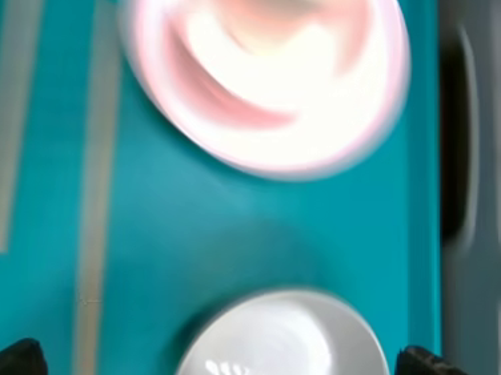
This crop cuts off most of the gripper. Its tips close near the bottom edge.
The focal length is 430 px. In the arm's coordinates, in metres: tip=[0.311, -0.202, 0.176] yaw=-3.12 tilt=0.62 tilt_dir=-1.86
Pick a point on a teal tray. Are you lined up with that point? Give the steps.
Teal tray: at (223, 234)
Where the gripper would land if lowered vertically: (158, 300)
Error right in the picture ≈ 0.041 m
Error up in the picture ≈ 0.042 m
Picture right, in the arm's axes = (cos(yaw), sin(yaw)) = (cos(-3.12), sin(-3.12)) = (-1.000, -0.022)
Picture up, in the arm's axes = (-sin(yaw), cos(yaw)) = (0.022, -1.000)
Move = error right * picture right + error up * picture up = 0.041 * (-1.000, -0.022) + 0.042 * (0.022, -1.000) = (-0.040, -0.043) m
Goal = tip + move = (0.311, -0.202) + (-0.040, -0.043) = (0.271, -0.245) m
Length of the move = sqrt((-0.040)^2 + (-0.043)^2) = 0.059 m
Lined up (within 0.02 m)? 0.059 >= 0.02, so no
